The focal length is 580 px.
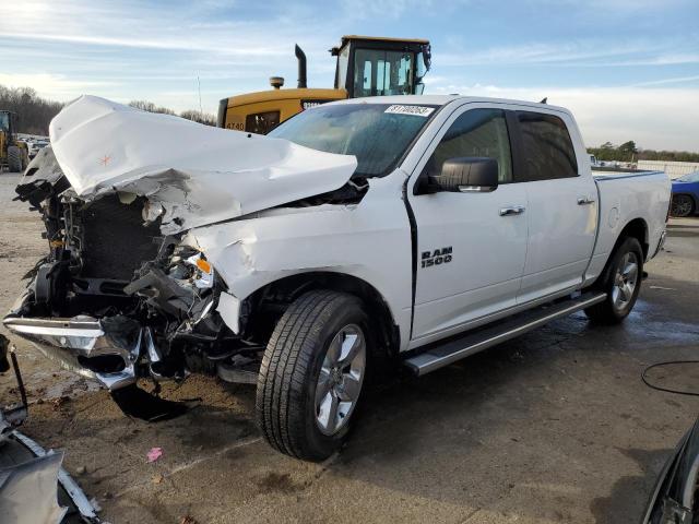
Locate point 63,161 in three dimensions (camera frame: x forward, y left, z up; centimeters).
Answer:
(292, 145, 51)

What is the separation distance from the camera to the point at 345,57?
1008 centimetres

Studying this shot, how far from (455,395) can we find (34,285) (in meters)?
2.70

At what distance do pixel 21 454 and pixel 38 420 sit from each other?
80 cm

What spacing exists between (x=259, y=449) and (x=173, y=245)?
4.05ft

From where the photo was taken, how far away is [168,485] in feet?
9.36

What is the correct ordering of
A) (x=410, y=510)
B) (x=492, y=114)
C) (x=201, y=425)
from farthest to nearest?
(x=492, y=114) > (x=201, y=425) > (x=410, y=510)

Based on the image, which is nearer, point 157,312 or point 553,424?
point 157,312

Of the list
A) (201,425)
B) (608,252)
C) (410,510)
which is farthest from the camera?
(608,252)

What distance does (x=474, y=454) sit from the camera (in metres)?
3.19

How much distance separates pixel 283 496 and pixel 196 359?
2.60 ft

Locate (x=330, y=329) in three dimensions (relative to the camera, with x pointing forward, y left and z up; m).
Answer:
(2.81, 0.09, -0.33)

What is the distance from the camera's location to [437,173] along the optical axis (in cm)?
354

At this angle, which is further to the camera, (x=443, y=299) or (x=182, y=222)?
(x=443, y=299)

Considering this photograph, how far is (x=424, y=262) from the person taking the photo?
330 cm

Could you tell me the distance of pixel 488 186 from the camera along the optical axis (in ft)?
10.5

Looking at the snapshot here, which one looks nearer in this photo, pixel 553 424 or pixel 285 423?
pixel 285 423

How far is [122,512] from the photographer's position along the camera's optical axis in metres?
2.64

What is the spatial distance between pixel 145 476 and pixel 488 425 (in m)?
1.98

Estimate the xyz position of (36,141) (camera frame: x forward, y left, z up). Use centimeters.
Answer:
(4144, 2248, 867)

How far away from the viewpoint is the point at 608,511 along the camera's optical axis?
2740mm

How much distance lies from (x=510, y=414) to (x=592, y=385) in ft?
2.99

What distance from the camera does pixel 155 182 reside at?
2754 mm
